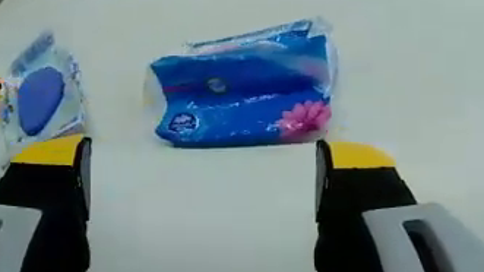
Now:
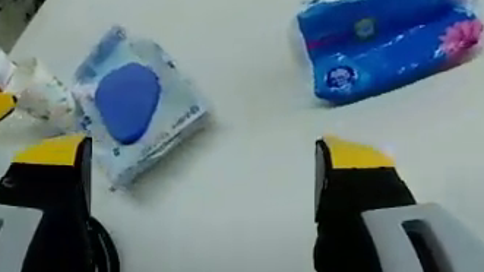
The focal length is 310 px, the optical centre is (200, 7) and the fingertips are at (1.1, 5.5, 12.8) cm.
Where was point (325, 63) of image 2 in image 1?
[177, 106]
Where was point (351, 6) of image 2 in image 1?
[203, 64]
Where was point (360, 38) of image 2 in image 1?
[213, 92]
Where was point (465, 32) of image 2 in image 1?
[309, 115]
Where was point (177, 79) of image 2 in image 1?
[75, 89]
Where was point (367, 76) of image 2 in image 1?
[206, 129]
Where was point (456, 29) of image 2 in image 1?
[304, 109]
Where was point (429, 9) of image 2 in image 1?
[285, 81]
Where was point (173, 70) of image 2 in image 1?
[74, 81]
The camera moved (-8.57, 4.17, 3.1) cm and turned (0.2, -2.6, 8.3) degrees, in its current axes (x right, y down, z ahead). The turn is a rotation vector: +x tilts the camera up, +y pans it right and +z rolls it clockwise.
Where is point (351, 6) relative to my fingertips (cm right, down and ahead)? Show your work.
Match in image 1: (203, 64)
Lens distortion: too large to triangulate
Depth ~ 19.8 cm
Right of the camera ~ 10.6 cm
Down from the camera ~ -0.1 cm
From the fingertips = (right, down, depth) - fingertips = (10.6, -0.1, 19.8) - (1.1, 5.5, 12.8) = (9.5, -5.6, 7.0) cm
Between the fingers? no
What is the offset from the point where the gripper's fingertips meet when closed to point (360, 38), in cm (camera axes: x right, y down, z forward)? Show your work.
Match in image 1: (213, 92)
Lens distortion: too large to triangulate
Depth ~ 20.1 cm
Right of the camera ~ 11.5 cm
Down from the camera ~ 2.2 cm
From the fingertips = (right, down, depth) - fingertips = (11.5, 2.2, 20.1) - (1.1, 5.5, 12.8) = (10.4, -3.3, 7.3) cm
Between the fingers? no
